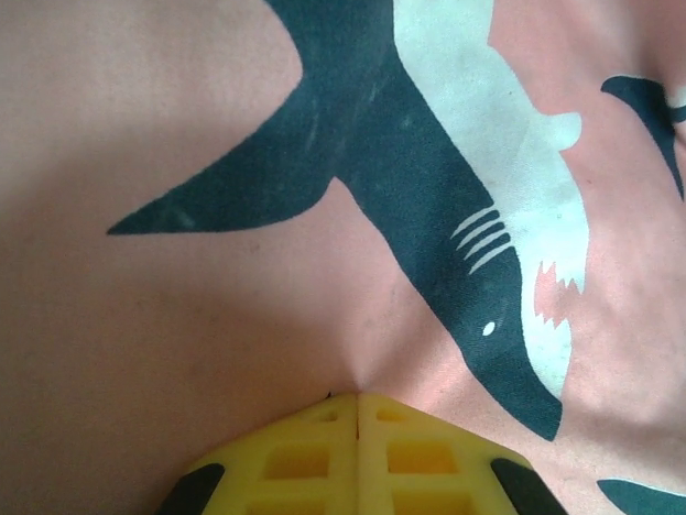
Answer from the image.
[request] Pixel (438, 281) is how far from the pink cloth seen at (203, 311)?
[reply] Roughly 5.0 cm.
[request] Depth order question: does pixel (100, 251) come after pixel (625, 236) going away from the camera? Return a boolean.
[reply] False
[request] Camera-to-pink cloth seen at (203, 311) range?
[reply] Roughly 7.6 cm.
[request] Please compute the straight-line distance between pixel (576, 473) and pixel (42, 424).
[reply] Roughly 12.1 cm.
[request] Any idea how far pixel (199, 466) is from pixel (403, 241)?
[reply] Roughly 5.7 cm.
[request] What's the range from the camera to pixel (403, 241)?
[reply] Roughly 9.3 cm.
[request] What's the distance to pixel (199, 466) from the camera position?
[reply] Roughly 6.4 cm.
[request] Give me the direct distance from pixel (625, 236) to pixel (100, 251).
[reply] Roughly 12.9 cm.
